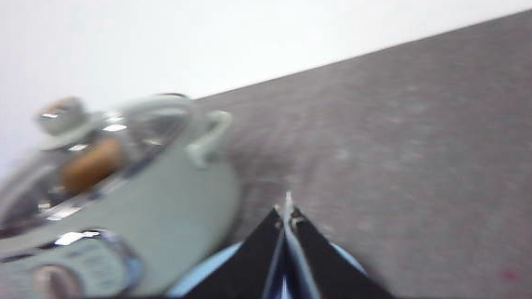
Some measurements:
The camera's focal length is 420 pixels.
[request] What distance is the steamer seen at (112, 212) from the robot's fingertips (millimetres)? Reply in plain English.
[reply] Estimated at 256 mm.
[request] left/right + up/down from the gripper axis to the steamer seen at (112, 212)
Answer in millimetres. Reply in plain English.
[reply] It's 141 mm left and 110 mm down.
